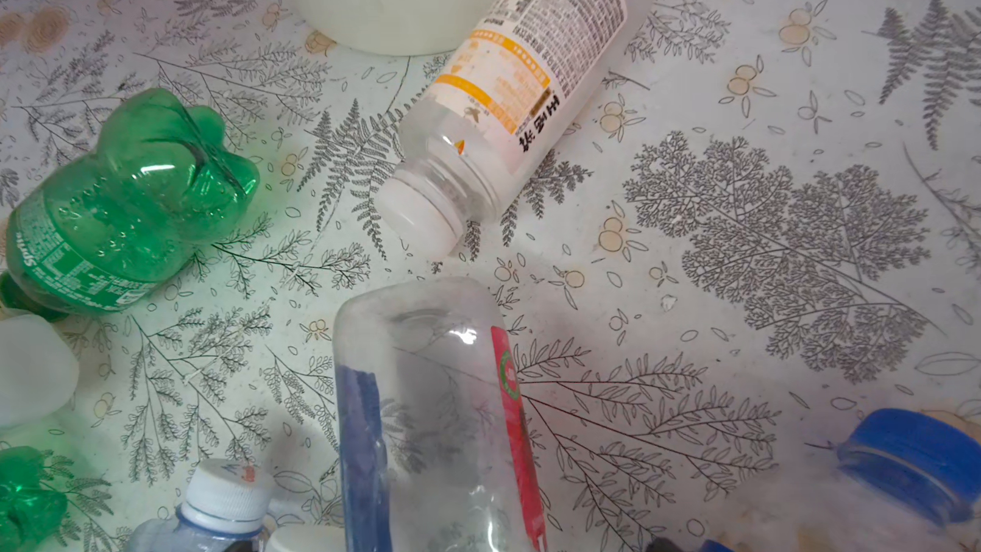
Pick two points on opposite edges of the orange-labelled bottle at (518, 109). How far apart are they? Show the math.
Physical span ≈ 5.5 cm
Opposite edges: (450, 57), (559, 140)
Span in the image = √((559 − 450)² + (140 − 57)²) = 137 px
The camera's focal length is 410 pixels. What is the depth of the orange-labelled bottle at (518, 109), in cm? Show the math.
Distance = focal length × physical span / span in the image = 410 × 5.5 / 137 = 16.5 cm
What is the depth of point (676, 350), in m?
0.178
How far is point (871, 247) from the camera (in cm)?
17.3
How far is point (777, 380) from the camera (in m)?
0.169
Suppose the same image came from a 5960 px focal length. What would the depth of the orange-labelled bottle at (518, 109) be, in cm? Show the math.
Distance = focal length × physical span / span in the image = 5960 × 5.5 / 137 = 239.3 cm
